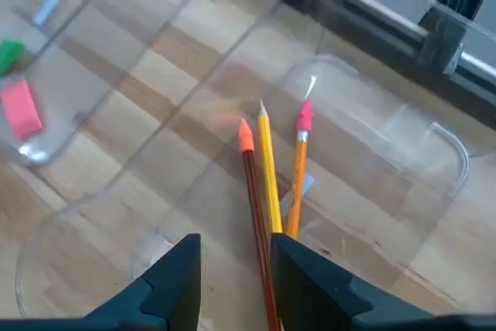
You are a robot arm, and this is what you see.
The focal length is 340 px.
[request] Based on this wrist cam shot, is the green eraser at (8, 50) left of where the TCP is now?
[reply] yes
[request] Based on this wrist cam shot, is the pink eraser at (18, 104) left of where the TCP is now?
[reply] yes
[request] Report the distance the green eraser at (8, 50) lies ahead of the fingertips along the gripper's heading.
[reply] 20cm
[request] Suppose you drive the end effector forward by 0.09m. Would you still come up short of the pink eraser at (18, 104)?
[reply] yes
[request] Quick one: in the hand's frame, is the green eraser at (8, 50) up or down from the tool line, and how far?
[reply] 7cm up
